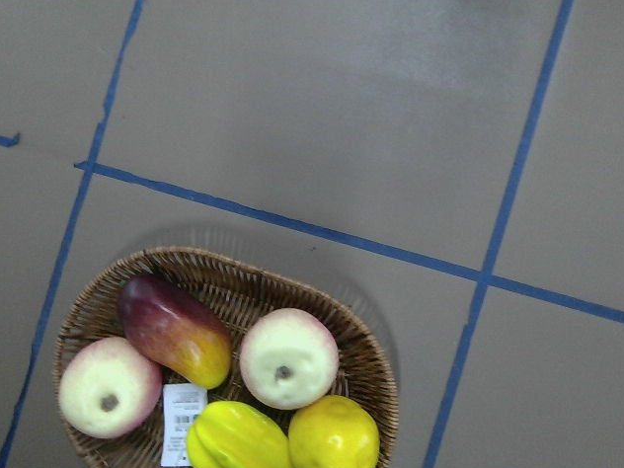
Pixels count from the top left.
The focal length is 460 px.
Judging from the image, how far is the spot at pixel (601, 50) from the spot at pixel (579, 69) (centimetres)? Around 2.6 centimetres.
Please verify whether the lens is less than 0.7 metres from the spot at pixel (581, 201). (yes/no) Yes.
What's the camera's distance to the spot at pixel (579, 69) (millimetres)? Around 412 millimetres.
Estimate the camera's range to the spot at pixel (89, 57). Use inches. Around 18.3 inches.
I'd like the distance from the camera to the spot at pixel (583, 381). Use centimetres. Around 40.6 centimetres.
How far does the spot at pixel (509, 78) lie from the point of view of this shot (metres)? Around 0.419 metres.
